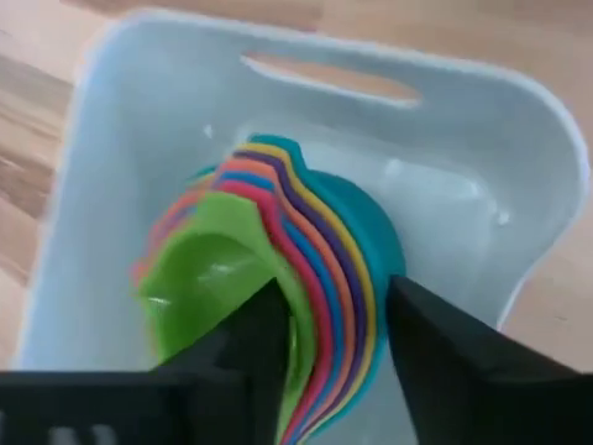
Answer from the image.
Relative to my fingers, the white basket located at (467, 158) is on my right.
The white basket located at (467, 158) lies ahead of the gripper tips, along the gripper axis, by 6 cm.
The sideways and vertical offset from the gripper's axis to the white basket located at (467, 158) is 5 cm to the right and 3 cm up.
